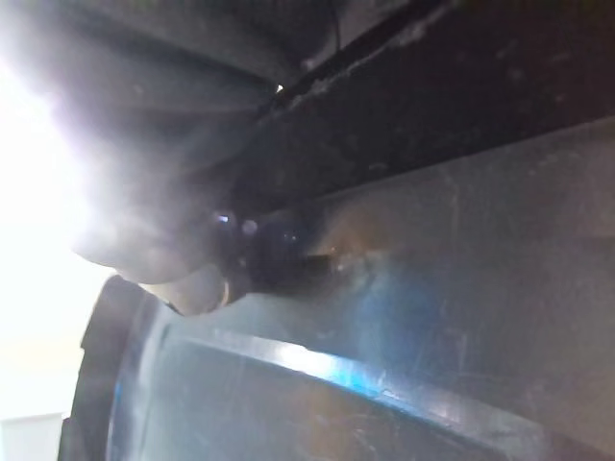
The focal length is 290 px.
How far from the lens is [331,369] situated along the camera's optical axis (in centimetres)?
7.4

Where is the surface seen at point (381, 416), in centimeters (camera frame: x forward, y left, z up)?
(6.2, -1.7, -3.8)

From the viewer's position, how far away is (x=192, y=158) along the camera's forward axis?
7.0 cm

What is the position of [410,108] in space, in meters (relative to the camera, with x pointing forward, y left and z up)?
(0.063, -0.024, 0.029)

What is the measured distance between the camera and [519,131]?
6.0 centimetres

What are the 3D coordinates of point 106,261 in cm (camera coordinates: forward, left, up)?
(6.9, 4.6, -0.5)

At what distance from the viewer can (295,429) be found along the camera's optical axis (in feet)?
0.285

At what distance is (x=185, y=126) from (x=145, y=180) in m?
0.015

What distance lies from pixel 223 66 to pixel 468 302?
6.9 centimetres

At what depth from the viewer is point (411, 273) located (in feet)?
0.209

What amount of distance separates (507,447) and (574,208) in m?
0.046

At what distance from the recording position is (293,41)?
6.1 centimetres

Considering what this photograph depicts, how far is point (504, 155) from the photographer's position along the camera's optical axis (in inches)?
3.98

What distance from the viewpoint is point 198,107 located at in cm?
6.4

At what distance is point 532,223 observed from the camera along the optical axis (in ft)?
0.170

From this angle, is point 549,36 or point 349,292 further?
point 349,292

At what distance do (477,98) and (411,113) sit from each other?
1.3 centimetres

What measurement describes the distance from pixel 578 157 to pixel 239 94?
101 mm

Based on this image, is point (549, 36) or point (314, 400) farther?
point (314, 400)
